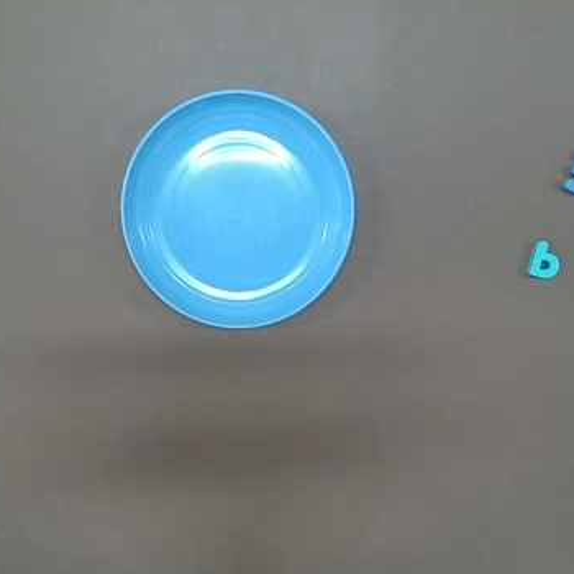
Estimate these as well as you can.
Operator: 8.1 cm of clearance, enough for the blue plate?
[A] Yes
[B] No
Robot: B
